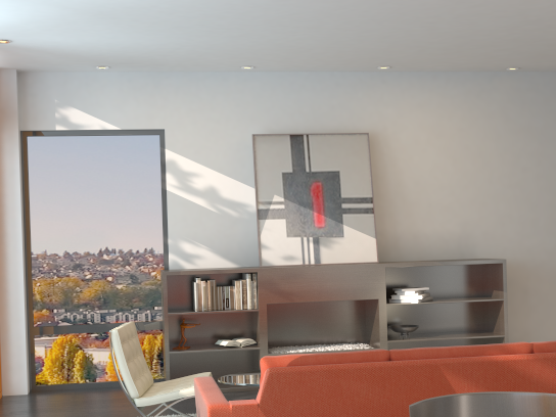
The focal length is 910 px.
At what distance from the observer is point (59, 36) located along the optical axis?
7.50 m

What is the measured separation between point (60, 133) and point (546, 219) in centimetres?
518

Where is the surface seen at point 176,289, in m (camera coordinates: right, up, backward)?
(-1.01, -0.81, -8.96)

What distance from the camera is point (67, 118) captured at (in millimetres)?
9019

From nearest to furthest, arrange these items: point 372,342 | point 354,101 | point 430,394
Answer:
point 430,394 < point 372,342 < point 354,101

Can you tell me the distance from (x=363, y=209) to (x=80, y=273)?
2.92 m

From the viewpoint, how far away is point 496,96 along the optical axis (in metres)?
9.74

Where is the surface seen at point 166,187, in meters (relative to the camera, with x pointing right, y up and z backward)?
(-1.13, 0.21, -9.19)

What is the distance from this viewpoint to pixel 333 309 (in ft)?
28.5

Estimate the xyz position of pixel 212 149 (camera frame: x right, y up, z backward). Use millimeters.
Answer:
(-668, 593, -9230)

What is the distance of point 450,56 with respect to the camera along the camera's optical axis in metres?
8.86

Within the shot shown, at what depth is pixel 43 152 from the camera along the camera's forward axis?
9.04m

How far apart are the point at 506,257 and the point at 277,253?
8.42ft

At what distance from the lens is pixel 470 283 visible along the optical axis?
946cm

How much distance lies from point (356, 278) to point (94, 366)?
277cm

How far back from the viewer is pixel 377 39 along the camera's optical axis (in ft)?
26.2

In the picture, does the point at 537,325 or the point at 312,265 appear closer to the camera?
the point at 312,265

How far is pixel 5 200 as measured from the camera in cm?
876

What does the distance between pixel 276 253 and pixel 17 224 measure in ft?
8.28

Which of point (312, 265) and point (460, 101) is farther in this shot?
point (460, 101)

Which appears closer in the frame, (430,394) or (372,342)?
(430,394)

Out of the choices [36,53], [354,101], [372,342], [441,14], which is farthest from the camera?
[354,101]

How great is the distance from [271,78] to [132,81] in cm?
141
